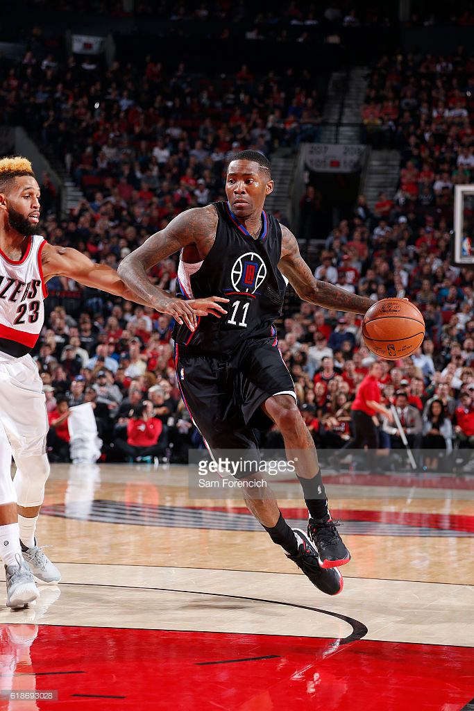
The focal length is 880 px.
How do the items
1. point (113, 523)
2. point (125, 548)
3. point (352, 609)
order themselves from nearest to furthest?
point (352, 609) → point (125, 548) → point (113, 523)

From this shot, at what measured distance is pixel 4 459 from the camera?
181 inches

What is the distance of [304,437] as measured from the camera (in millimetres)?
4328

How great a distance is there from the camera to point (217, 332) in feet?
15.0

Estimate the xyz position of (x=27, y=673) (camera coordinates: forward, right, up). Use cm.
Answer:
(326, -77, -117)

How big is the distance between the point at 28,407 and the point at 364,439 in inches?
312

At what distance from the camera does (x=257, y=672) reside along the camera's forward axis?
3.31 metres

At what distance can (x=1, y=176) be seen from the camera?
4773 mm

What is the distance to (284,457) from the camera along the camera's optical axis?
12.5 metres

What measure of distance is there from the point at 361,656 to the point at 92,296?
13197 mm

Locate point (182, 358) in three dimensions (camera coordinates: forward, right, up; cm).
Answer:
(471, -29, -2)

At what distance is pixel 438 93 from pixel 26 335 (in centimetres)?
1814

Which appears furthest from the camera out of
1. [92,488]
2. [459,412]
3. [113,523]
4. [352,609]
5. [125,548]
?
[459,412]

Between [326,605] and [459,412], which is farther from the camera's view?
[459,412]

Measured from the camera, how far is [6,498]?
4586 mm

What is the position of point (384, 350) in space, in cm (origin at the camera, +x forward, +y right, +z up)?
(482, 80, 2)

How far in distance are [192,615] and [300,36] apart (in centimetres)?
2135

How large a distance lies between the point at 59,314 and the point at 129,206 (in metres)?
4.80

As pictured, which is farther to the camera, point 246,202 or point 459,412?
point 459,412

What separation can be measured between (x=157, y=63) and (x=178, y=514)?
1705 cm

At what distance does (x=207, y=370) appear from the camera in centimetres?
461

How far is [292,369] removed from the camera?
13250mm

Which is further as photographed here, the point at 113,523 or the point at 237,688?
the point at 113,523
